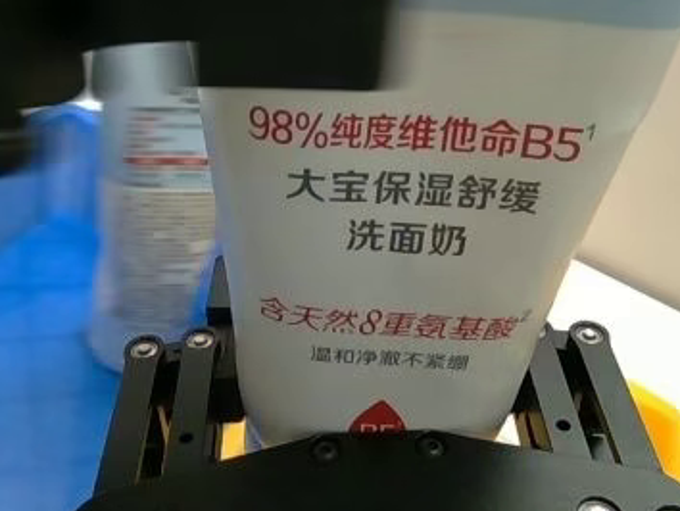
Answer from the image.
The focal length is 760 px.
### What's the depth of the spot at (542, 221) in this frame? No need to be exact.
Estimated at 10 centimetres.

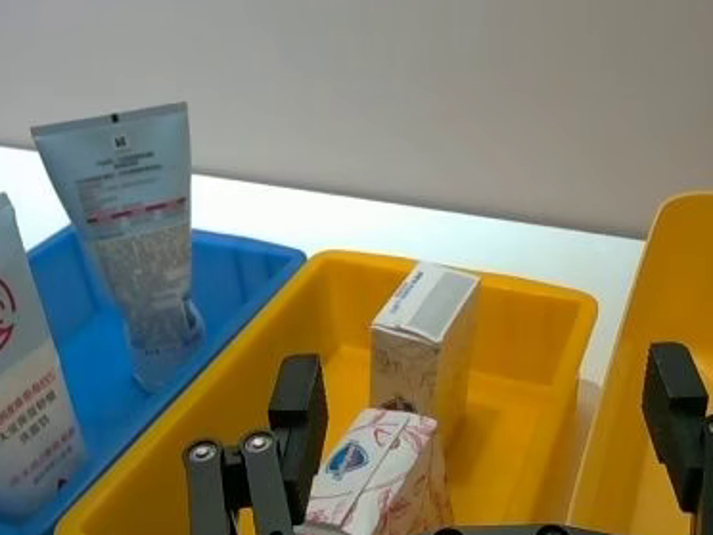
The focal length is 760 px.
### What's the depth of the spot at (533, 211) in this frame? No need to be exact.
Estimated at 60 centimetres.

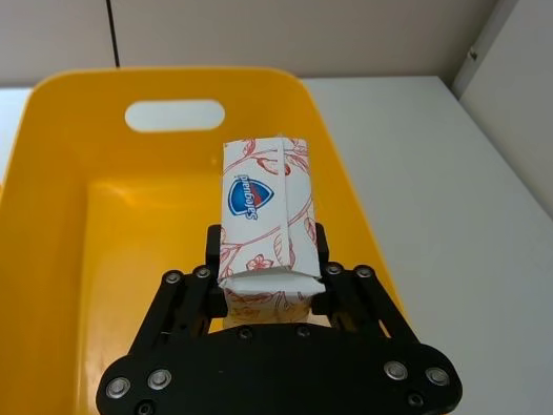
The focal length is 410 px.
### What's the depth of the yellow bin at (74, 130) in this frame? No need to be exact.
Estimated at 30 centimetres.

